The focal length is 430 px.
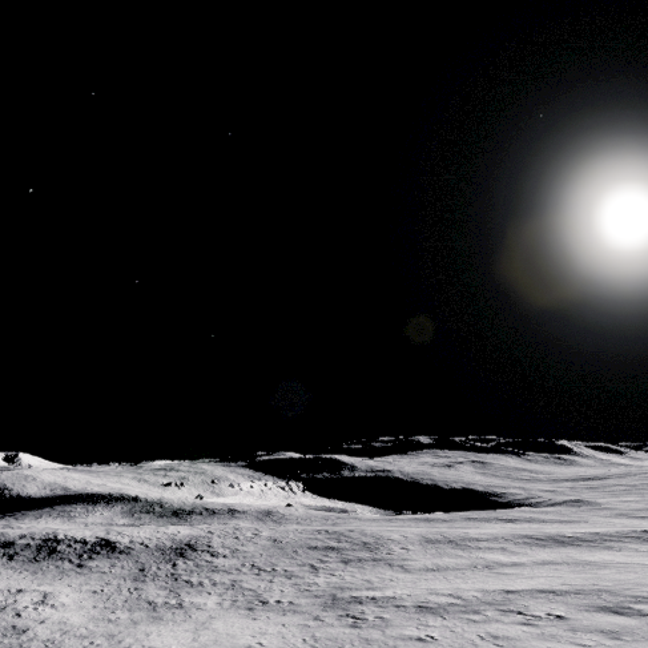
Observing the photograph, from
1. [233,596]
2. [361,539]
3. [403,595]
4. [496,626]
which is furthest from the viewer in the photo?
[361,539]

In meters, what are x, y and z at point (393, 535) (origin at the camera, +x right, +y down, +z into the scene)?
(8.90, 26.92, 50.27)

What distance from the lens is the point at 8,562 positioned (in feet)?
136

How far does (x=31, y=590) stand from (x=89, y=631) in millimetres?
14049

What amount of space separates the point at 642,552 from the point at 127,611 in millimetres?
42260

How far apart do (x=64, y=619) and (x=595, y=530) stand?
56.2 metres

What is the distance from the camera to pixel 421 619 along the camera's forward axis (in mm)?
17452

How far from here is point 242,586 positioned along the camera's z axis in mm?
30555

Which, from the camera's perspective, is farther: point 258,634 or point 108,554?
point 108,554

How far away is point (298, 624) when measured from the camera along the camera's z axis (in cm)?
1891

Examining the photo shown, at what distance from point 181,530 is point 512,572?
42531 mm

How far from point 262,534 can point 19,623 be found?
31.0m

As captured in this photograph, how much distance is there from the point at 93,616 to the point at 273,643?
49.6ft

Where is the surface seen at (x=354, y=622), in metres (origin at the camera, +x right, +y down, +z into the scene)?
(1.49, 13.83, 18.24)

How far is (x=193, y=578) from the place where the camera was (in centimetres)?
3379

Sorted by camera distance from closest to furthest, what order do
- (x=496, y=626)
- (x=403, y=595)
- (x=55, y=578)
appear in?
(x=496, y=626), (x=403, y=595), (x=55, y=578)

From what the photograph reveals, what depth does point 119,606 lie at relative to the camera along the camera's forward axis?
2720cm

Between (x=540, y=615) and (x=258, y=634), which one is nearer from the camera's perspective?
(x=540, y=615)

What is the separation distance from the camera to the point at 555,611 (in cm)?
1654

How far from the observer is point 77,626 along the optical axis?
23.4 m

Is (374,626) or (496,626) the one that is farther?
(374,626)

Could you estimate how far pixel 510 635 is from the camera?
45.8 ft

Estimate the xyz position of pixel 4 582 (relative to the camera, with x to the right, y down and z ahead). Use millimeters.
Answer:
(-24777, 20704, 34363)
